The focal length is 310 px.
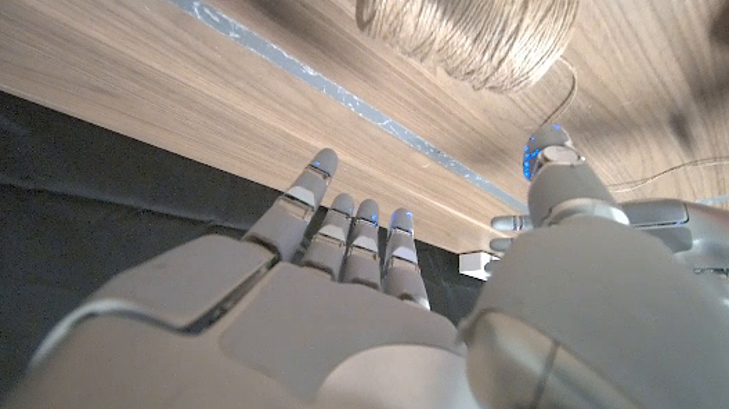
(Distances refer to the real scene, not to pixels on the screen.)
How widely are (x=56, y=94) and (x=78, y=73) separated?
0.209 ft

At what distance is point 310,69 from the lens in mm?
278

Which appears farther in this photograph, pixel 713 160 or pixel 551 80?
pixel 713 160

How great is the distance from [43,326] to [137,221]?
12.7 centimetres

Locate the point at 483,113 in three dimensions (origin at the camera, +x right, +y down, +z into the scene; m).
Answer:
(0.120, -0.084, 0.302)

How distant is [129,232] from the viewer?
395mm

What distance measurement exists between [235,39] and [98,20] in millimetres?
104

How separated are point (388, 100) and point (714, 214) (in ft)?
0.953

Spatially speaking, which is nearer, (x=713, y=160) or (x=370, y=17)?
(x=370, y=17)

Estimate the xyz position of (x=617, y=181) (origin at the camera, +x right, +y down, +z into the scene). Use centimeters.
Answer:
(34.0, -2.8, 38.9)

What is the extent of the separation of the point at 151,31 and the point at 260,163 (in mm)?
201

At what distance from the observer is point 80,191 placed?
0.382 metres

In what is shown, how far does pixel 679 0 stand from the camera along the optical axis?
18.7 centimetres

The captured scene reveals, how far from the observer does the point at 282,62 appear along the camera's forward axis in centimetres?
27.7

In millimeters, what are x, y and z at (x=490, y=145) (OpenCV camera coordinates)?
(147, -62, 347)

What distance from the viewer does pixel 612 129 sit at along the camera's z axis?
29.9 centimetres

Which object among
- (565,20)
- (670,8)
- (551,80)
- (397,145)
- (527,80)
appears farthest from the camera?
(397,145)

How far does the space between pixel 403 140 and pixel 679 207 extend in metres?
0.260

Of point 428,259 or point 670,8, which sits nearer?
point 670,8

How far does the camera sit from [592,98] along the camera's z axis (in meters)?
0.267

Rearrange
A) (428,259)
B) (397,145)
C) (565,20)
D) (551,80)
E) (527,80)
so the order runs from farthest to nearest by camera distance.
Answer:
(428,259), (397,145), (551,80), (527,80), (565,20)

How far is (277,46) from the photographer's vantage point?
26.1 cm

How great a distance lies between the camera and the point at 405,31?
0.498 feet
